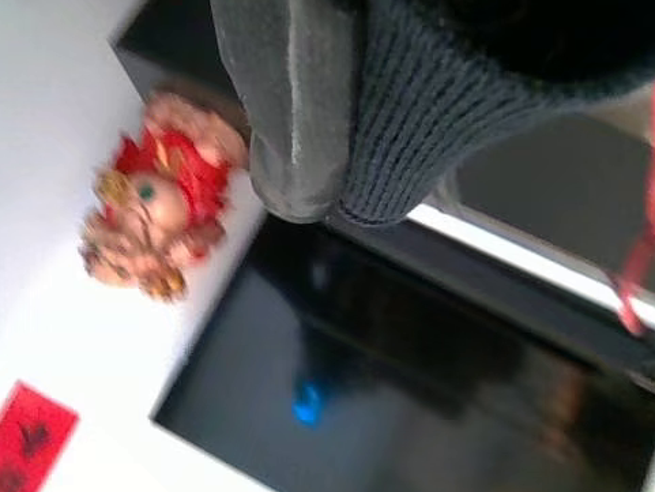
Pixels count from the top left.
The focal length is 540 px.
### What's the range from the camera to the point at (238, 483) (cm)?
115 cm

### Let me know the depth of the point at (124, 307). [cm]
122 cm

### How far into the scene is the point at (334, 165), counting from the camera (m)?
0.08 m

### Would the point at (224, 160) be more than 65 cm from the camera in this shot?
yes

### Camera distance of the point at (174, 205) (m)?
1.07 m

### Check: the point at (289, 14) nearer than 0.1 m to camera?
yes

